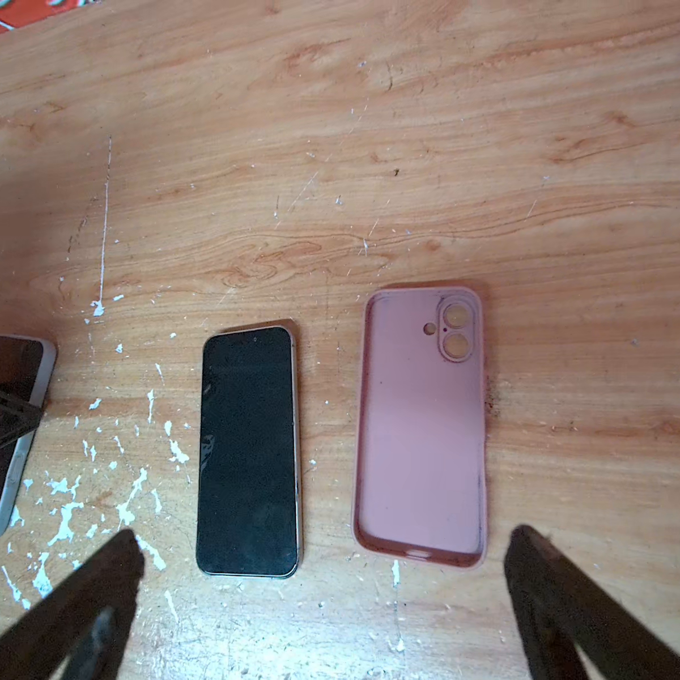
If a vertical line through the gripper splits the frame and I delete the piece holding the bare phone, is it the right or left piece that gets deleted?
Left
From the camera's view, which way, left or right, would the bare phone need to slide to meet the gripper?
Right
